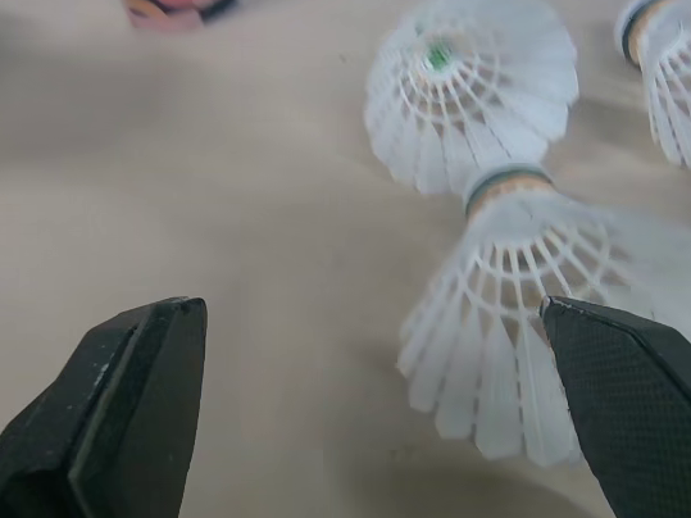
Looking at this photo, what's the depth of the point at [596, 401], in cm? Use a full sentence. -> The point at [596, 401] lies at roughly 8.4 cm from the camera.
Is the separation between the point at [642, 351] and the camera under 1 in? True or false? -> False
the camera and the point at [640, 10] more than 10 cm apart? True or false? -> True
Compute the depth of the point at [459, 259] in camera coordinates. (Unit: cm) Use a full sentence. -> The z-distance from the camera to the point at [459, 259] is 13.7 cm.
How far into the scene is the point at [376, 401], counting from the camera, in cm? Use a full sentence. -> Along the camera's viewing axis, the point at [376, 401] is 11.5 cm out.
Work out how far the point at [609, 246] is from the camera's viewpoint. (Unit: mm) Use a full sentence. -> The depth of the point at [609, 246] is 133 mm.
